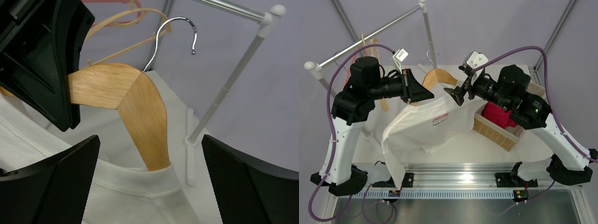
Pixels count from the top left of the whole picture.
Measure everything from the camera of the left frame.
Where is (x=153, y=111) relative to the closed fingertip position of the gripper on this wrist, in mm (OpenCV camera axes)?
(4, -22, 20)

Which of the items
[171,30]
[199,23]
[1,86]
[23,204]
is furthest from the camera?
[171,30]

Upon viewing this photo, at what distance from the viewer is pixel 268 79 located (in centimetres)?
57.7

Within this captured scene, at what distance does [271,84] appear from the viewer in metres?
0.576

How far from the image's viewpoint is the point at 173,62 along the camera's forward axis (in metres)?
0.902

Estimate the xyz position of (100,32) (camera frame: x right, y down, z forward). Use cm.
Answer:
(-20.2, -32.3, 72.0)

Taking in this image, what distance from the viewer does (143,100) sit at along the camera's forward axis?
167 millimetres

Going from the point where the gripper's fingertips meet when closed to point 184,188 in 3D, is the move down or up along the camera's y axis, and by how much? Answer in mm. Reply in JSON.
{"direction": "down", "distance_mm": 245}

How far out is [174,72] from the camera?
2.989ft

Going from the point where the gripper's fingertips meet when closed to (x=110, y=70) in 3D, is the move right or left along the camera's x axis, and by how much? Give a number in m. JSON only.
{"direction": "left", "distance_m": 0.035}

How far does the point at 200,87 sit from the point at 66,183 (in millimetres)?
781

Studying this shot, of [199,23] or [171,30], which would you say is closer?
[199,23]

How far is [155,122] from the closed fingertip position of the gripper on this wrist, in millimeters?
25

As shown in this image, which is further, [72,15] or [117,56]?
[117,56]

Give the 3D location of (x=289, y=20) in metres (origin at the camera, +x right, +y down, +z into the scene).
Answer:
(0.375, -0.254, 0.490)

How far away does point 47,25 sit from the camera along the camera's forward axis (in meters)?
0.151

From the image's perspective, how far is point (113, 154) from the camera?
65.6cm

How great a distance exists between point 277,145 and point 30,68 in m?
0.721

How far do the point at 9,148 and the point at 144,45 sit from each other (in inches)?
32.62

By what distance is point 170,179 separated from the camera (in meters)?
0.183

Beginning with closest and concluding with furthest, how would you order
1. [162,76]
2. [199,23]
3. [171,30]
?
[199,23] → [171,30] → [162,76]

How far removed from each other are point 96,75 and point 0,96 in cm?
9.2

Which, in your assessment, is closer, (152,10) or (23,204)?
(23,204)

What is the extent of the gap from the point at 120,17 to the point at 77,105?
0.639 m

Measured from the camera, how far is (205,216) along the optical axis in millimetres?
603

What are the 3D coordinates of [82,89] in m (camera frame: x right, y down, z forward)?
(-0.063, -0.023, 0.168)

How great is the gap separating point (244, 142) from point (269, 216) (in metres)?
0.731
